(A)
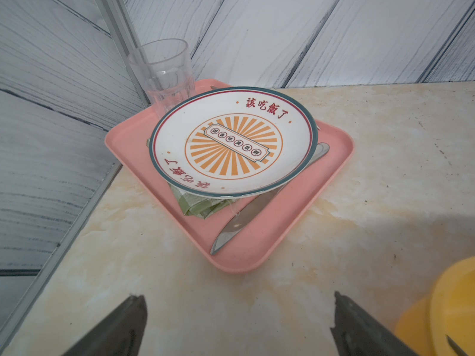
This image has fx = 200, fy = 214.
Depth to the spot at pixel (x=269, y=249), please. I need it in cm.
approx. 16.9 cm
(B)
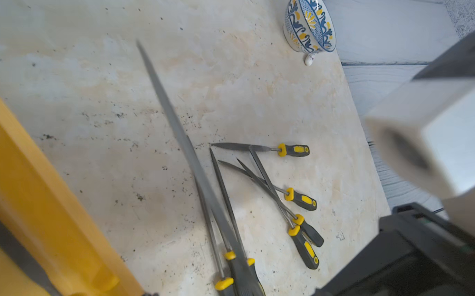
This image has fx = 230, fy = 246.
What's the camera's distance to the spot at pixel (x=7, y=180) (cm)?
approx. 11.5 cm
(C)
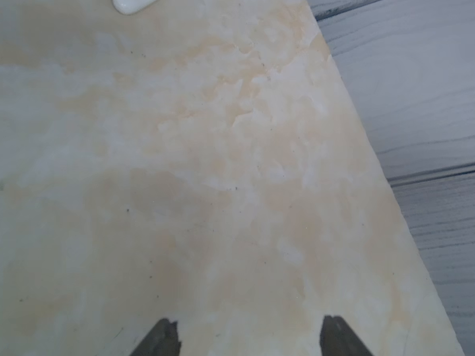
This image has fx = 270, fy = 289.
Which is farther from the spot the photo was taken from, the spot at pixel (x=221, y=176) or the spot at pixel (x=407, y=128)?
the spot at pixel (x=407, y=128)
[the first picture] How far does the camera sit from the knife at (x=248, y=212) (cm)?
approx. 20.2 cm
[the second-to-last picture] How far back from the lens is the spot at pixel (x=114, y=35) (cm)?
approx. 21.0 cm
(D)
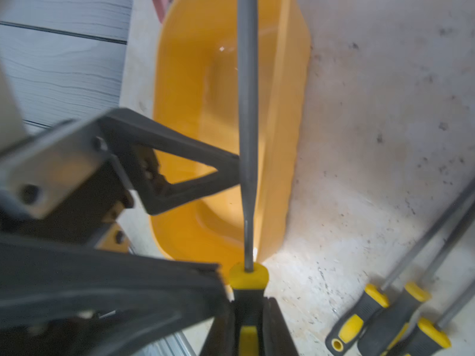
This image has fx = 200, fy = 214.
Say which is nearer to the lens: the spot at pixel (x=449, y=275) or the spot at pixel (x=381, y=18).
the spot at pixel (x=449, y=275)
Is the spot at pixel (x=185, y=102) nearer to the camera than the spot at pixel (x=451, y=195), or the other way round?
the spot at pixel (x=451, y=195)
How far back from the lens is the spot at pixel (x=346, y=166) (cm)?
approx. 15.8 cm
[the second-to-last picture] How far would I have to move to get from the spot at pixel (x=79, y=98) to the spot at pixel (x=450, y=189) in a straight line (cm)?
approx. 37.2 cm
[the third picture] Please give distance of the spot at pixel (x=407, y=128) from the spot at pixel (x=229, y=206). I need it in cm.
approx. 25.3 cm
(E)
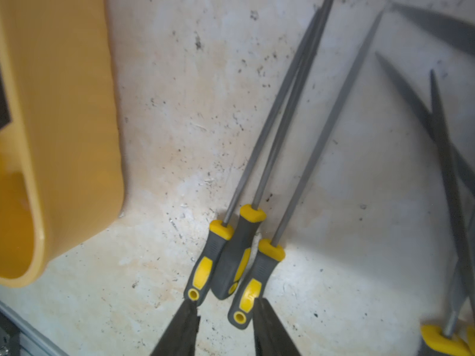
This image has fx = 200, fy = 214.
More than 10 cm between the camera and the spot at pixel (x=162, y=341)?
no
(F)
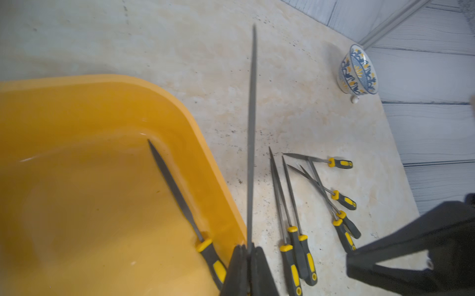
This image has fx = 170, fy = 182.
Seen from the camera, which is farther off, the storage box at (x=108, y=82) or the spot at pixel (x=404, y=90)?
the spot at pixel (x=404, y=90)
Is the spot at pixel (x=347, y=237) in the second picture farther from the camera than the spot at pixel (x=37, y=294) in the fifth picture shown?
yes
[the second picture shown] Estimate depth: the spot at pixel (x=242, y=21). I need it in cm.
approx. 37.0 cm
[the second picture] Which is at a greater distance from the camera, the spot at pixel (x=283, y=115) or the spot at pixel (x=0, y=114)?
the spot at pixel (x=283, y=115)
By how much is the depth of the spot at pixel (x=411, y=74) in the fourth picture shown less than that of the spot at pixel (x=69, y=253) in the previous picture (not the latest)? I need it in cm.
6.1 cm
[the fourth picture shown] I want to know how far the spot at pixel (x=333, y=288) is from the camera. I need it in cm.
approx. 16.4 cm
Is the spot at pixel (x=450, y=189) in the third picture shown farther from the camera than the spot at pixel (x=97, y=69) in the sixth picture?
yes
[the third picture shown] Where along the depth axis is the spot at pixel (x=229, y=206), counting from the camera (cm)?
approx. 18.7 cm
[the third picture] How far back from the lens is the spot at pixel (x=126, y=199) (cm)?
approx. 16.1 cm
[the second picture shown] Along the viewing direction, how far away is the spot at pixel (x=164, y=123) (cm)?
approx. 22.0 cm
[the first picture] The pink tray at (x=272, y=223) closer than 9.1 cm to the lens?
no
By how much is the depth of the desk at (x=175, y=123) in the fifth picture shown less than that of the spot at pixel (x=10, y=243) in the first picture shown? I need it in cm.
7.6 cm
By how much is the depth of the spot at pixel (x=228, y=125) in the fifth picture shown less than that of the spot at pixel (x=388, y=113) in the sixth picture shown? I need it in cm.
47.4 cm
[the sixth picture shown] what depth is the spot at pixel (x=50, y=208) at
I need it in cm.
approx. 12.6 cm
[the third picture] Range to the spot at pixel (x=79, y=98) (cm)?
approx. 16.6 cm
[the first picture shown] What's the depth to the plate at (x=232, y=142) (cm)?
approx. 25.0 cm
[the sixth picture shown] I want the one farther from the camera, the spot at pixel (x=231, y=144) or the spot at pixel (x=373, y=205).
the spot at pixel (x=373, y=205)
